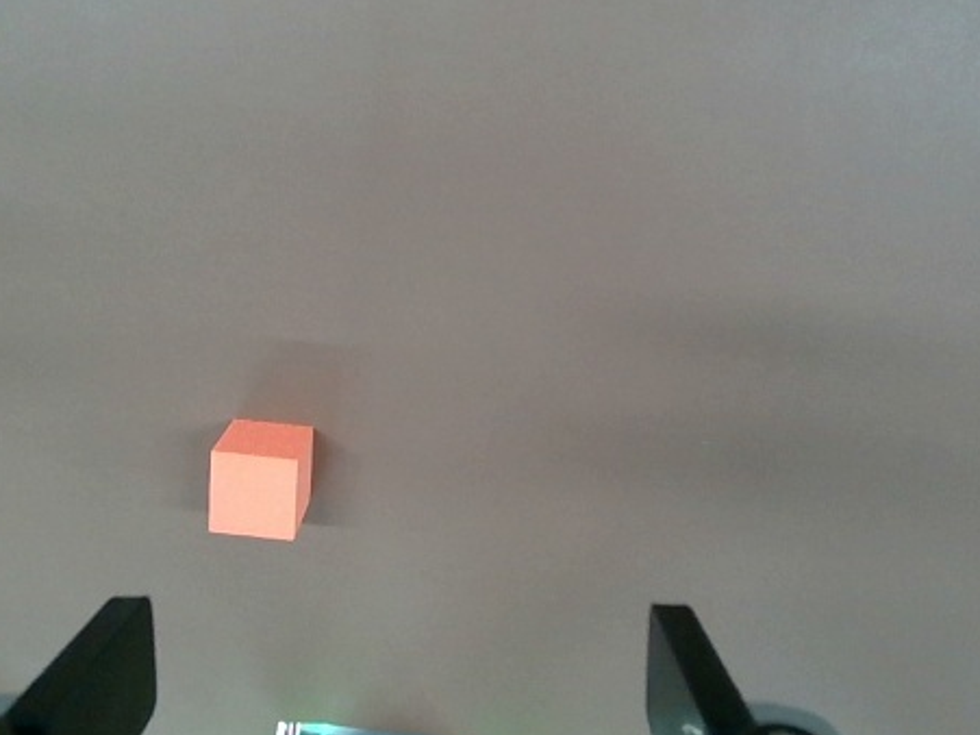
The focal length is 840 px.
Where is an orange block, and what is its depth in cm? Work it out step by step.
Location: (264, 459)
Edge pixels: (254, 536), (265, 422)
Size in the image = √((265 − 254)² + (536 − 422)²) = 115 px
Actual size ≈ 8.3 cm
Depth = focal length × actual size / size in the image = 840 × 8.3 / 115 = 60.6 cm
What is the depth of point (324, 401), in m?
0.625
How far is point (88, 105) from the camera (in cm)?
56.5
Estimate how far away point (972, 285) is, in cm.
59.8
